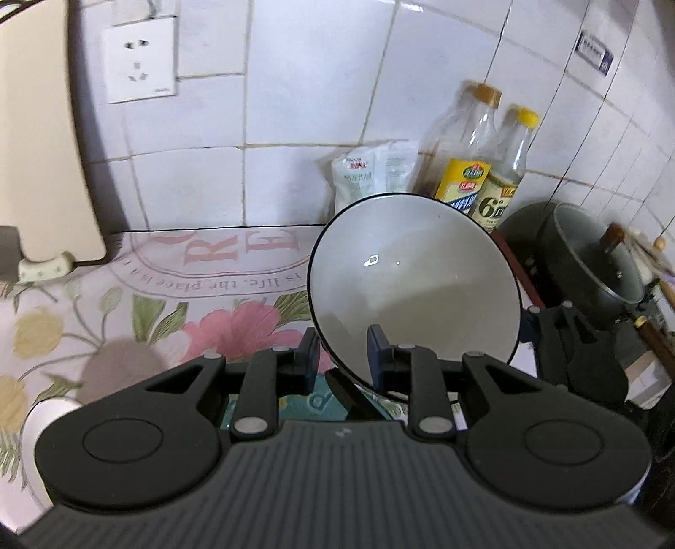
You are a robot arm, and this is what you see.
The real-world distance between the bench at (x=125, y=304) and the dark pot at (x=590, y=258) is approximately 71.4 cm.
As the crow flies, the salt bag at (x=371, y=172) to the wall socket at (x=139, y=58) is 31.7 cm.
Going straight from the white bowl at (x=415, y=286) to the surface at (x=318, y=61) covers 26.8 cm.
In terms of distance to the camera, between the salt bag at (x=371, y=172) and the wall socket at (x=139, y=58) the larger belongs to the salt bag.
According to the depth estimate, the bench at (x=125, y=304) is 32.2 cm from the camera.
